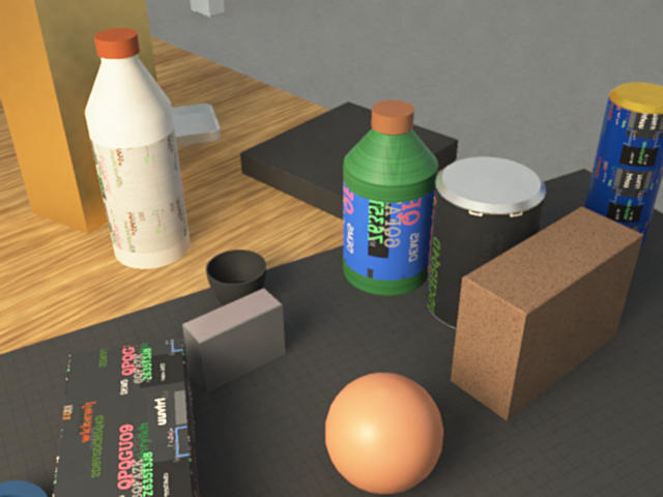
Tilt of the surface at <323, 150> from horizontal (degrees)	0
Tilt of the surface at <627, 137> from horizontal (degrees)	90
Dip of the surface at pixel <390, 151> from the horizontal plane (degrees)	52
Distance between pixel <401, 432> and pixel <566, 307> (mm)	139
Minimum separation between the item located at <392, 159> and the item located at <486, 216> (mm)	8
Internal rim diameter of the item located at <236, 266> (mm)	43
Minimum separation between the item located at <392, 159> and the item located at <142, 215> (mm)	134
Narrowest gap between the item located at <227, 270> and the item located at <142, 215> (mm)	56
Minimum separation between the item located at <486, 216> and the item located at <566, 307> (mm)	5
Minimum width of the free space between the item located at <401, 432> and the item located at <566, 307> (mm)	53
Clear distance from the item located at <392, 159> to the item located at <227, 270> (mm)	65
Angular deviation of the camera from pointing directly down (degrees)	55
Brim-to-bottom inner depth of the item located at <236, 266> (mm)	25
